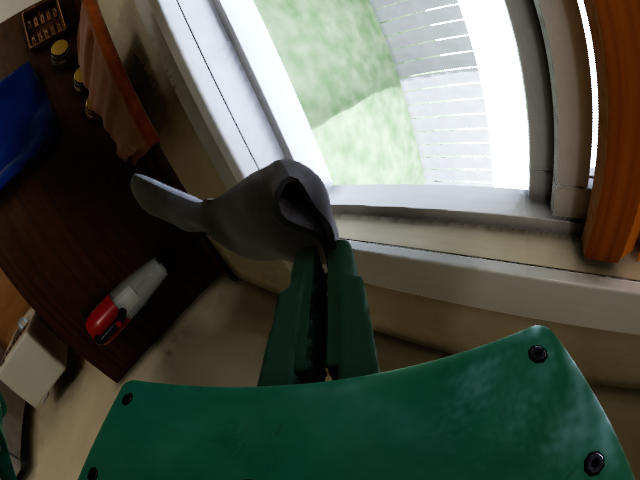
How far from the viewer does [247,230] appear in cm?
19.0

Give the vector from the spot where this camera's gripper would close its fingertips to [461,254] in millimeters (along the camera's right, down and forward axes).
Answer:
(153, 13, 116)

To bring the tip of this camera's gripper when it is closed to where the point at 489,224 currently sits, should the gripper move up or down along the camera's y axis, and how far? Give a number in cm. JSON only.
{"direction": "up", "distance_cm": 2.2}

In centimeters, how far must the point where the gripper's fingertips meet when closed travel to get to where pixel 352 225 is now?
24.9

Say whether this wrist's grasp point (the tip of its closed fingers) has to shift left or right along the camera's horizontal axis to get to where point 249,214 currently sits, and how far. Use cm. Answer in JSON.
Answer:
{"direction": "left", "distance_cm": 5.0}

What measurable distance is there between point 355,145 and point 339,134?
37.4 cm

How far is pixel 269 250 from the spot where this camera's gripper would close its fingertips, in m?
0.067

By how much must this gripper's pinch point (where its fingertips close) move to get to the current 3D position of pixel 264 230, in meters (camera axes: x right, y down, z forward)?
(-0.041, -0.009, 0.026)

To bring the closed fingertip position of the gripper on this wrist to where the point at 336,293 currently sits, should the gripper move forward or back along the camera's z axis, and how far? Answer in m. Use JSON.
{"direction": "back", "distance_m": 0.058}

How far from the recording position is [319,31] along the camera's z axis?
2.686 meters

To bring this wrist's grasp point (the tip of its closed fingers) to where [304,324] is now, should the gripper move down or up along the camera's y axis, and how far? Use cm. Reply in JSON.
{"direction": "down", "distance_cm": 2.3}

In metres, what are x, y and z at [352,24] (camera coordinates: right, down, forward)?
(0.514, -3.408, 3.156)

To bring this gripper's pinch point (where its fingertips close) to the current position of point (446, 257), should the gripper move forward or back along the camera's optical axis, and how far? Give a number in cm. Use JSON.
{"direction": "forward", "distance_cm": 12.2}

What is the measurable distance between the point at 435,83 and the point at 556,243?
5182 millimetres

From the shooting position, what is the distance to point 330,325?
76 millimetres

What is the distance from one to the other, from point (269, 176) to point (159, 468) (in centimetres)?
12.5

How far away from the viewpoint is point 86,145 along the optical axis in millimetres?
511

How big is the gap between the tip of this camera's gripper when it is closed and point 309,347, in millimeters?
79

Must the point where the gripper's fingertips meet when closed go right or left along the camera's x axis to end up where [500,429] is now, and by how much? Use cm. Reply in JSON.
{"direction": "right", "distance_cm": 2.3}

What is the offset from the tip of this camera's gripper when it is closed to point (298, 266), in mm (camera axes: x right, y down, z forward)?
(-13, 8, -35)
